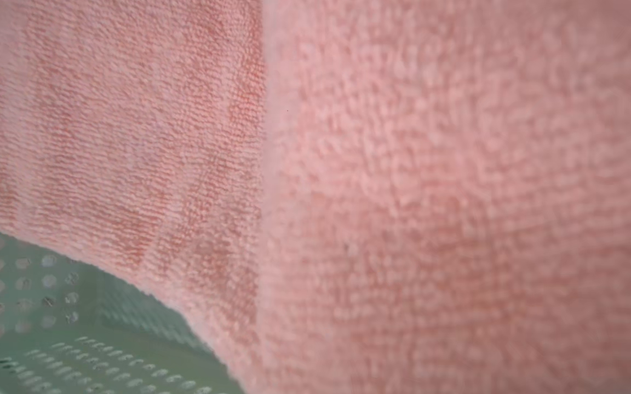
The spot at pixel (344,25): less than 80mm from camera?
yes
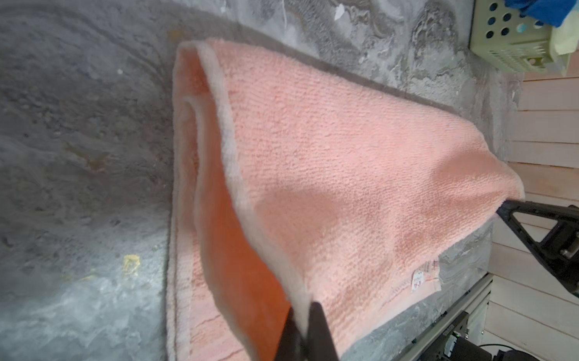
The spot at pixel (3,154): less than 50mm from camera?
no
